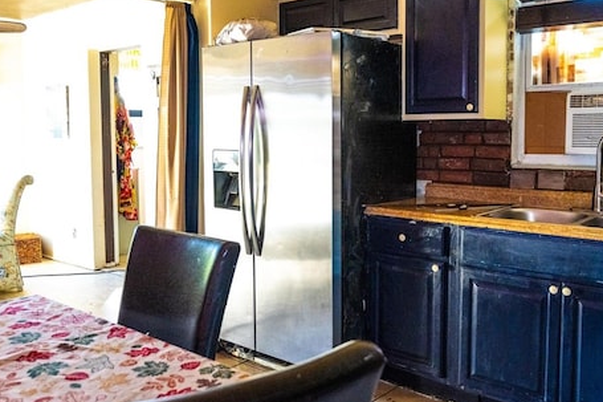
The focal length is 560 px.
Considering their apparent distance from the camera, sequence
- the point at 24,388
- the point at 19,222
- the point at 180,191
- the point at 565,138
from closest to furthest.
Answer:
the point at 24,388 → the point at 565,138 → the point at 180,191 → the point at 19,222

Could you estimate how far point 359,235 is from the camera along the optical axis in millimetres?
2817

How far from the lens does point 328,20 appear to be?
332 centimetres

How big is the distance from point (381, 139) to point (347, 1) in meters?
0.90

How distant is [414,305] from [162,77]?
194cm

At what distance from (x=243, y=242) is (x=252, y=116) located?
2.26 ft

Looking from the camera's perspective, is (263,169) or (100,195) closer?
(263,169)

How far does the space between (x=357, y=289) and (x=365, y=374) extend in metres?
2.17

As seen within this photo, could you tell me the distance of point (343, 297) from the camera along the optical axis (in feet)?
9.10

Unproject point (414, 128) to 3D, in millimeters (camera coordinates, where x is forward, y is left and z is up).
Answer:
(3204, -650, 421)

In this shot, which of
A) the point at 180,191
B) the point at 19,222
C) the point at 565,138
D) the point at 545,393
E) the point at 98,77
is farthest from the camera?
the point at 19,222

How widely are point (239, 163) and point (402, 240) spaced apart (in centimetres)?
97

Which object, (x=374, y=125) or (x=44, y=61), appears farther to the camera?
(x=44, y=61)

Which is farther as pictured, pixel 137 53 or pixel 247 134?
pixel 137 53

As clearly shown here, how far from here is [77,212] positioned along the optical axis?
5.29 metres

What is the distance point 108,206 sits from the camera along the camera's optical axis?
5228 millimetres

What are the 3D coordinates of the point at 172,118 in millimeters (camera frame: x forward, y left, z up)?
(3315, 756, 486)

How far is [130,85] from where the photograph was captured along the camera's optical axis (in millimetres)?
5926

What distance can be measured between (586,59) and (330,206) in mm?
1469

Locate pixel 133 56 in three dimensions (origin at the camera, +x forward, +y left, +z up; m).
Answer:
(5.88, 1.76, 1.52)

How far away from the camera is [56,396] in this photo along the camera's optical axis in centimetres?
111

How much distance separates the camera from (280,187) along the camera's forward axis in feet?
9.47

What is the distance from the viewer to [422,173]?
3246 mm
